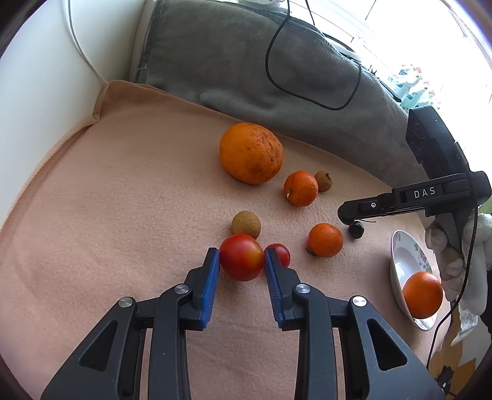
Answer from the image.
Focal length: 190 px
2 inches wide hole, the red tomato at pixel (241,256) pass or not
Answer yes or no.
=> yes
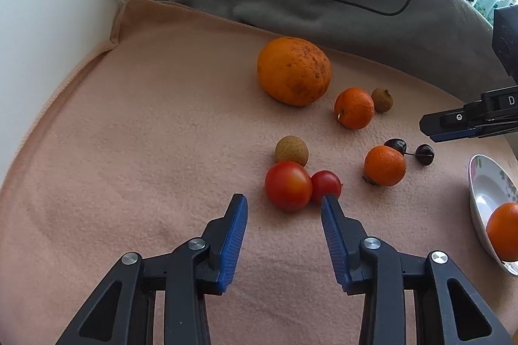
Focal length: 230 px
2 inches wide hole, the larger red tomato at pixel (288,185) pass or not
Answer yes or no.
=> yes
